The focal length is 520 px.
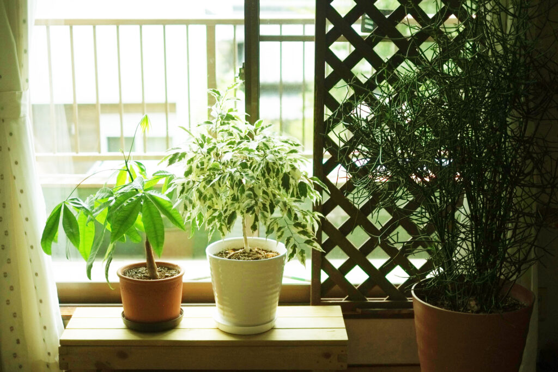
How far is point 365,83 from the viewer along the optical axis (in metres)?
1.83

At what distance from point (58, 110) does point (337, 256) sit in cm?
131

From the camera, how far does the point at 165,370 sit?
82.7 inches

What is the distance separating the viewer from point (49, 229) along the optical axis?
1694mm

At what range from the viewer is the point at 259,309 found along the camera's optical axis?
1.76m

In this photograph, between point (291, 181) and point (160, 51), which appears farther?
point (160, 51)

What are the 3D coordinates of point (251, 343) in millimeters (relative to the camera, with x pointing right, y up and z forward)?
(-91, -523, 1733)

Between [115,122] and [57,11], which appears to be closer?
[57,11]

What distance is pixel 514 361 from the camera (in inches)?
60.7

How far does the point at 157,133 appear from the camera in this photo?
3.07 metres

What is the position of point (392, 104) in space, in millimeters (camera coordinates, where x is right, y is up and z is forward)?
(349, 251, 1610)

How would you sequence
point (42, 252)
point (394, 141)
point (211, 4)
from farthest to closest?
1. point (211, 4)
2. point (42, 252)
3. point (394, 141)

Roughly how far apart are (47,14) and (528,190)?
188 cm

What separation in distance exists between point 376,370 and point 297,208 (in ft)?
2.69

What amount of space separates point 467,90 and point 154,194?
3.29ft

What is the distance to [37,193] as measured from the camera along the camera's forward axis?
186 centimetres

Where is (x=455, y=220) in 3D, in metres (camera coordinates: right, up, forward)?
(0.52, -0.10, 1.53)

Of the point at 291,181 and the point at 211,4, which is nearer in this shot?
the point at 291,181

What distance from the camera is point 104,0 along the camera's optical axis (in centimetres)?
283

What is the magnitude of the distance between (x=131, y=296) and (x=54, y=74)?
1.06 metres

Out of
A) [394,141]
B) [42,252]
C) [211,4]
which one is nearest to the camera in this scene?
[394,141]

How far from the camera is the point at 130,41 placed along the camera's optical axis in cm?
285

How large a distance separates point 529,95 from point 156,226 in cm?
123
